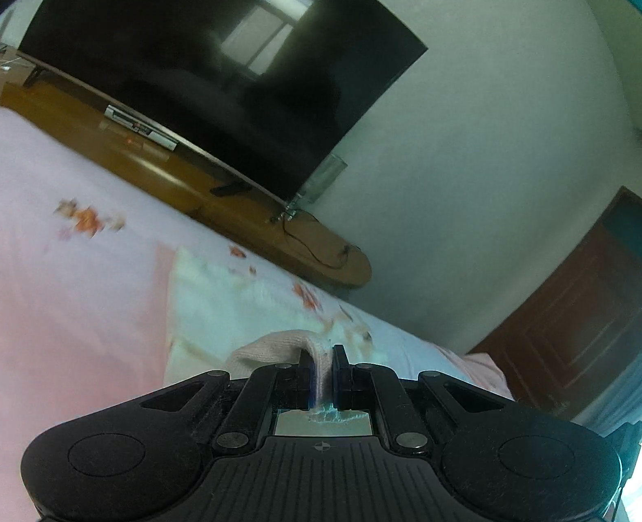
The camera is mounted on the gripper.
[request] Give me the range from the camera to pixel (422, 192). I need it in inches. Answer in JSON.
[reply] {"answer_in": 50.2}
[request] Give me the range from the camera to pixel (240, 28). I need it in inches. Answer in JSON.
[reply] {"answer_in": 23.8}
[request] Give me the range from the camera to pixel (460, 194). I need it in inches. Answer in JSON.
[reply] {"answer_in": 51.6}
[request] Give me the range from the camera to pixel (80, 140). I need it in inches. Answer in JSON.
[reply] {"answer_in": 21.2}
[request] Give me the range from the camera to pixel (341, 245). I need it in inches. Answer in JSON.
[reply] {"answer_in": 48.8}
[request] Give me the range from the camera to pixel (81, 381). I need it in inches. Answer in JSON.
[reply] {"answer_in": 6.3}
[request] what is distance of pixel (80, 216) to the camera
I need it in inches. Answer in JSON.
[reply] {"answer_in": 10.5}
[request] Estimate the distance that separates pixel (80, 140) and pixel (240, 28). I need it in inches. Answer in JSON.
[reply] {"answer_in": 19.5}
